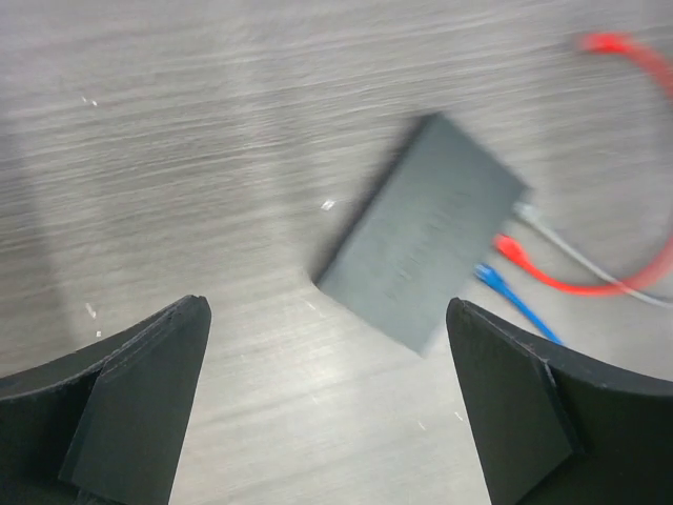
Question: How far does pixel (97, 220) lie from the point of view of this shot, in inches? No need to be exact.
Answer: 11 in

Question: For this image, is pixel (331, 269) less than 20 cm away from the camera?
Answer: No

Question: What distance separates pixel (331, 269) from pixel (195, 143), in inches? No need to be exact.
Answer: 5 in

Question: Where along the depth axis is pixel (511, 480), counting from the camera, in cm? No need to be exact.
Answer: 10 cm

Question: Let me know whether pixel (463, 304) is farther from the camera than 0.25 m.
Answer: No

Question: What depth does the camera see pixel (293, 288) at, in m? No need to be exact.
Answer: 0.32 m

